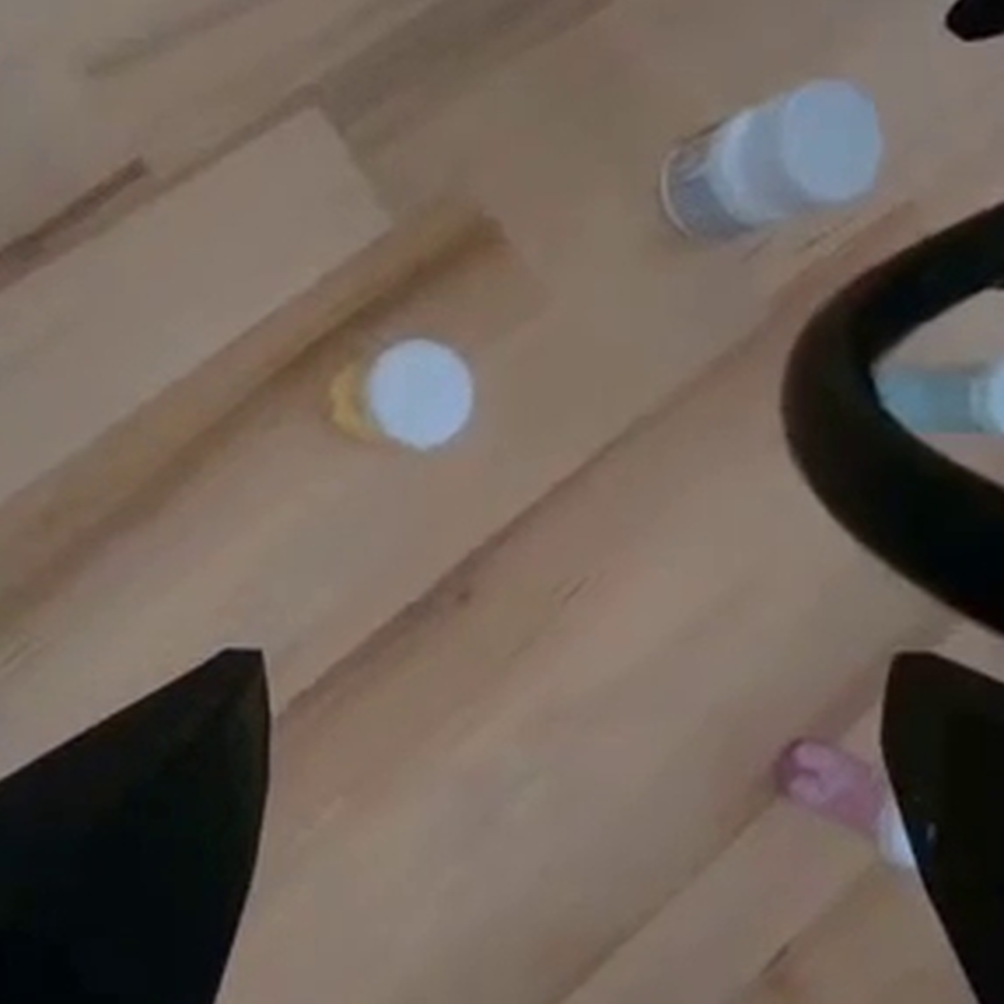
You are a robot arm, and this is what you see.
The white cap located at 418,376 is approximately 2.6 cm in width.
The white bottle located at 781,159 is approximately 3.3 cm in width.
The white cap located at 418,376 and the white bottle located at 781,159 sit about 11.7 cm from each other.
Looking through the camera, the white bottle located at 781,159 is about 30.2 cm away.
